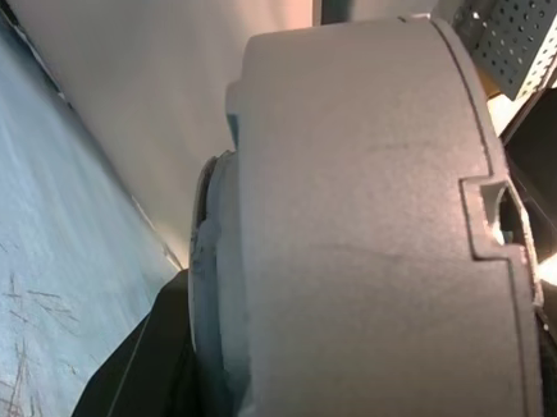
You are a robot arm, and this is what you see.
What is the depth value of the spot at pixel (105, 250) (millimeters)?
463

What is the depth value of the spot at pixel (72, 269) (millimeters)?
340

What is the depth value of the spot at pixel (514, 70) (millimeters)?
782

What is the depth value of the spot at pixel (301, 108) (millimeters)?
69

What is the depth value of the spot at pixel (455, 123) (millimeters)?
66

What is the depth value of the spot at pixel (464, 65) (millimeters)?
71

